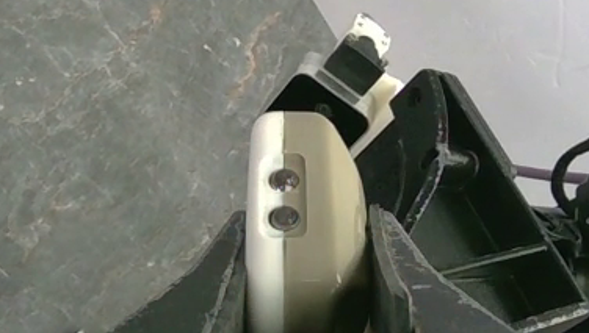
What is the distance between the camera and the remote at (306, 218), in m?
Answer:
0.115 meters.
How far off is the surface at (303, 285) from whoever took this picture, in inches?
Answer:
4.3 inches.
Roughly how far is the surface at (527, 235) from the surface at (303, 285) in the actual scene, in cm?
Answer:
13.4 centimeters.
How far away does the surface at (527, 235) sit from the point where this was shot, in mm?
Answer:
220 millimeters.
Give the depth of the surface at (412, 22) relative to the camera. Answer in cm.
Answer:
80.8 centimeters.
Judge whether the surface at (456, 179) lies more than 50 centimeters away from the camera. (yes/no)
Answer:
No.
